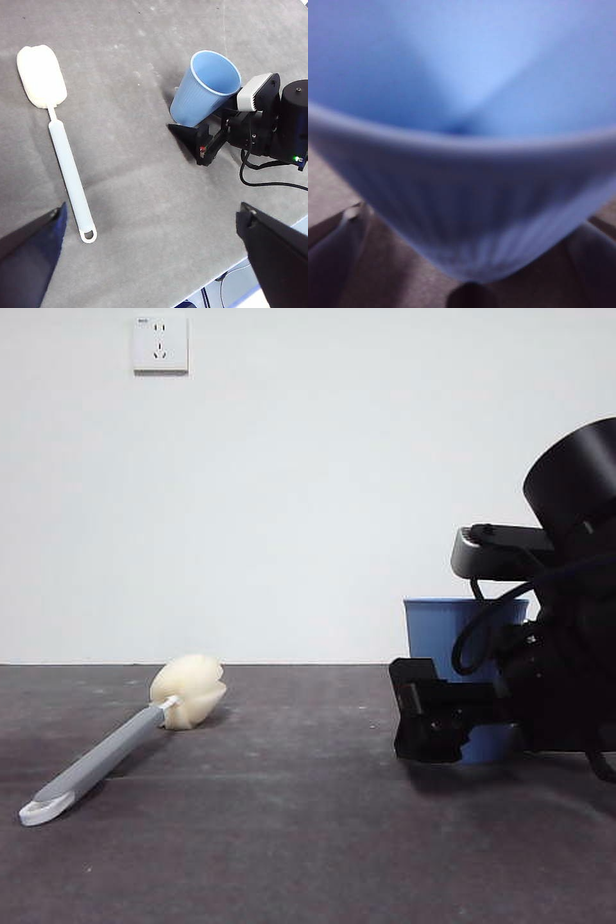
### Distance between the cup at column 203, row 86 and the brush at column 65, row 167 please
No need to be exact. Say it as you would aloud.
Twenty-one centimetres.

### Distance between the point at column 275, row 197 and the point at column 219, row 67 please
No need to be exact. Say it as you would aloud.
Twenty-three centimetres.

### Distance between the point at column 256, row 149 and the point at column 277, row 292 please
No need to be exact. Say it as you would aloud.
Thirty-one centimetres.

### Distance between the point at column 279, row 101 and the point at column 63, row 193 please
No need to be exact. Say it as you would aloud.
Twenty-nine centimetres.

